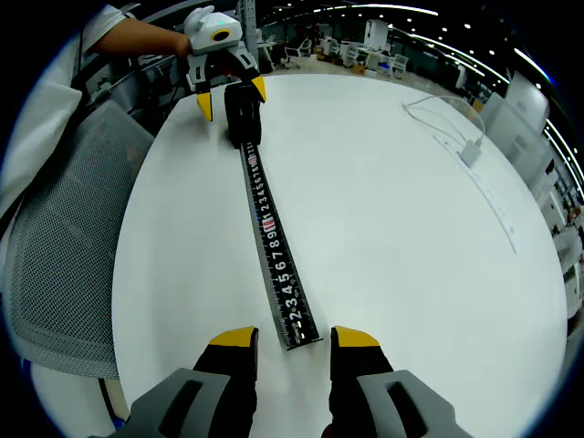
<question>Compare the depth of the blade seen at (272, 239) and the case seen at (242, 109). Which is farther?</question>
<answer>case</answer>
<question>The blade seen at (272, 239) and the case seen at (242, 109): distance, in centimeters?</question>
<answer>16.9</answer>
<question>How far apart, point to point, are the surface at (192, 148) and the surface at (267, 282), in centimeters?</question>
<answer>23.7</answer>
